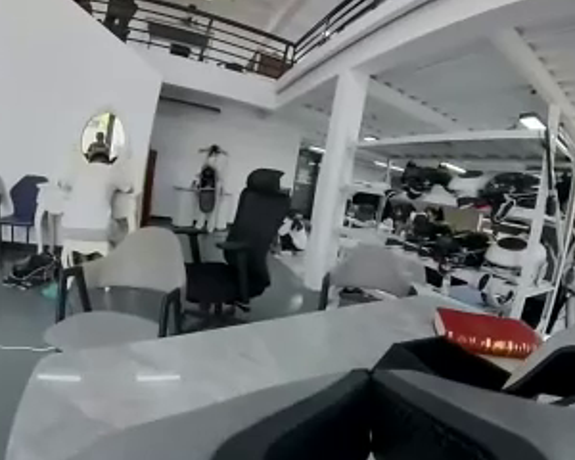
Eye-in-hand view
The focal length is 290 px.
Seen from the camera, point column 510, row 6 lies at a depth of 111 cm.
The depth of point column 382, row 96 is 344 cm.
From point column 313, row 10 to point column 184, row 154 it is 415 cm.
